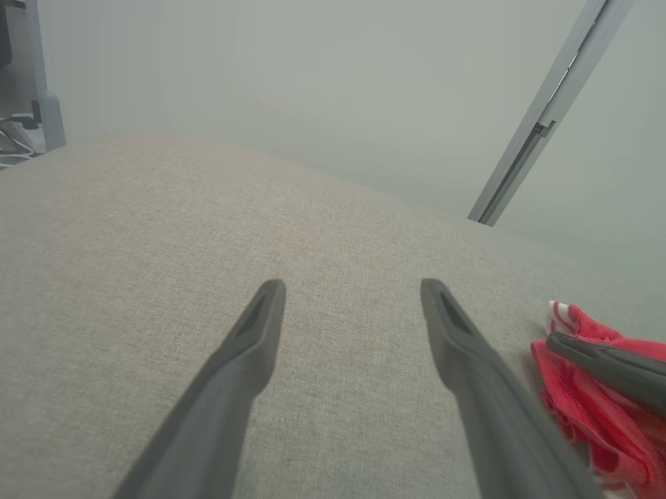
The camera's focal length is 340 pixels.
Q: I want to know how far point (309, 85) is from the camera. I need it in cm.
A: 67.9 cm.
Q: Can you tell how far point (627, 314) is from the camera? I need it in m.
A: 0.340 m.
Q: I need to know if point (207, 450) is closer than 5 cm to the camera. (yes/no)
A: No.
